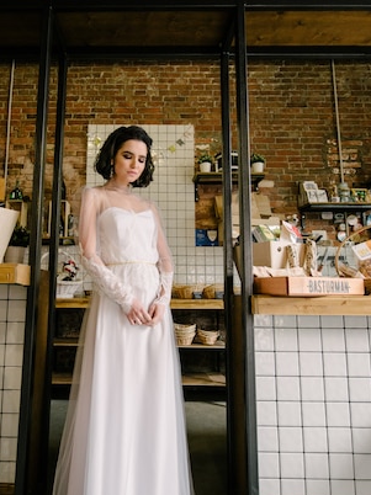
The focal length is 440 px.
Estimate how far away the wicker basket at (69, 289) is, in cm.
451.2
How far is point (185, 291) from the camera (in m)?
4.418
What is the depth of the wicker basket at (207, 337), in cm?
436.3
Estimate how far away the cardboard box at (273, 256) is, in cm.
205.5
